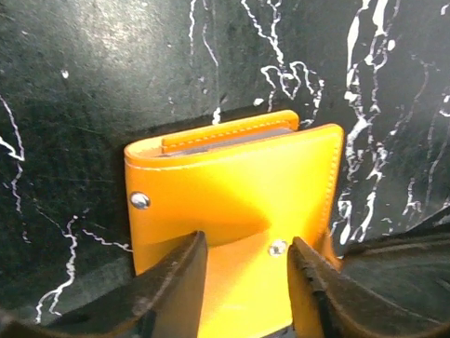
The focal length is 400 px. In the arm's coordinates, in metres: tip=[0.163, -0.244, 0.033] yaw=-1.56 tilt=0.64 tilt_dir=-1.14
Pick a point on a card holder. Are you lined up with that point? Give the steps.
Card holder: pixel (231, 180)
Where the gripper would land, going straight down: (237, 236)
Offset right in the picture ≈ -0.001 m
Offset up in the picture ≈ 0.025 m
Picture right, in the arm's axes = (cos(yaw), sin(yaw)) = (cos(-1.56), sin(-1.56)) = (0.011, -1.000)
Picture up, in the arm's axes = (-sin(yaw), cos(yaw)) = (1.000, 0.011)
Move = offset right · picture right + offset up · picture up = -0.001 · (0.011, -1.000) + 0.025 · (1.000, 0.011) = (0.025, 0.001) m
Target = tip + move = (0.163, -0.244) + (0.025, 0.001) = (0.188, -0.243) m
Length of the move = √(0.025² + 0.001²) = 0.025 m
Lined up (within 0.02 m)? 0.025 ≥ 0.02, so no
